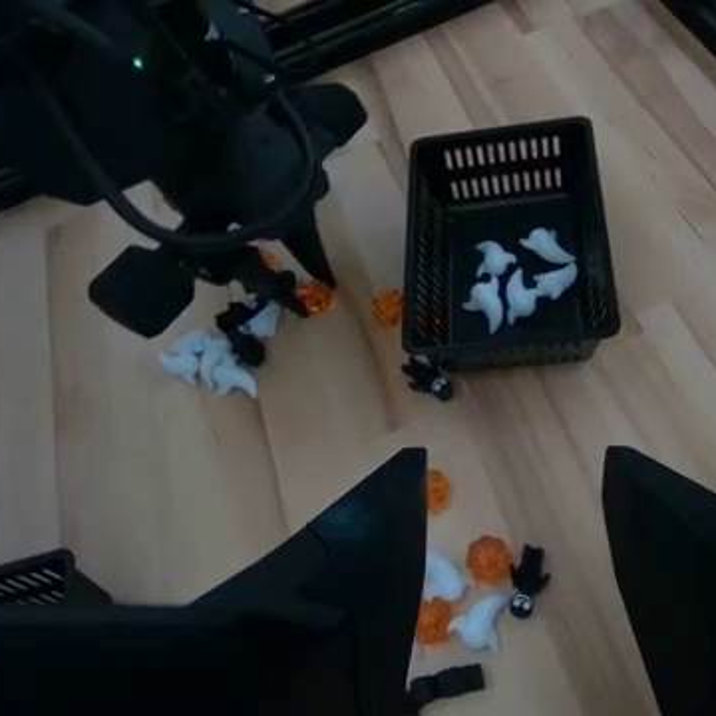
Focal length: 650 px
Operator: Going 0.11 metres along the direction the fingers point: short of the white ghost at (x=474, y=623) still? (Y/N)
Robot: Y
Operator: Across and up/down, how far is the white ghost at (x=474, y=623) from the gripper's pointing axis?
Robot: left 0.003 metres; down 0.173 metres
